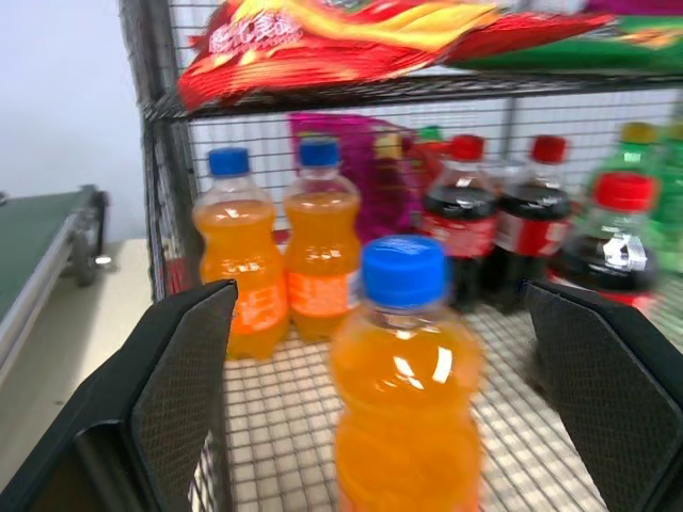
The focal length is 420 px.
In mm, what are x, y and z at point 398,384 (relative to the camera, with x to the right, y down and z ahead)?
(19, 42, 139)

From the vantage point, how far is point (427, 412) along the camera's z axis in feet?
0.461

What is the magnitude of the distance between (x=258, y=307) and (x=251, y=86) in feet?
0.679

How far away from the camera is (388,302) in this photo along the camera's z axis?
137mm

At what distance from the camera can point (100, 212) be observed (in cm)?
51.1

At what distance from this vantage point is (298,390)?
0.310 meters

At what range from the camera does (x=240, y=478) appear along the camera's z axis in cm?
24.5

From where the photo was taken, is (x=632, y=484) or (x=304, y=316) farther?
(x=304, y=316)

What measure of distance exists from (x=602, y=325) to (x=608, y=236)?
0.206 meters

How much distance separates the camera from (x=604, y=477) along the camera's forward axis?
72mm

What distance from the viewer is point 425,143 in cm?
47.6

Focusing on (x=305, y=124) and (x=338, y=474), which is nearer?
(x=338, y=474)

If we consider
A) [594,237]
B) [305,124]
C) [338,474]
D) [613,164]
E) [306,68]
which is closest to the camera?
[306,68]

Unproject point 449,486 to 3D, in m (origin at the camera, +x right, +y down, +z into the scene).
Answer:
(0.040, 0.084, 0.153)

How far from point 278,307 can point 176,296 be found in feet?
0.809

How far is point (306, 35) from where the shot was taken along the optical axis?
0.462ft

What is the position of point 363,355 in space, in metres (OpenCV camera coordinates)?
(0.007, 0.033, 0.144)

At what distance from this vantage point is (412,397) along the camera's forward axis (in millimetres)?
139

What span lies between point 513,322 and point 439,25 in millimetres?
293

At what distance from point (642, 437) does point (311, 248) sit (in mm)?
269

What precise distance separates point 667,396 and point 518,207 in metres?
0.301

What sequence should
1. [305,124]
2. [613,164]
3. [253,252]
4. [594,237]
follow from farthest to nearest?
[305,124] → [613,164] → [253,252] → [594,237]
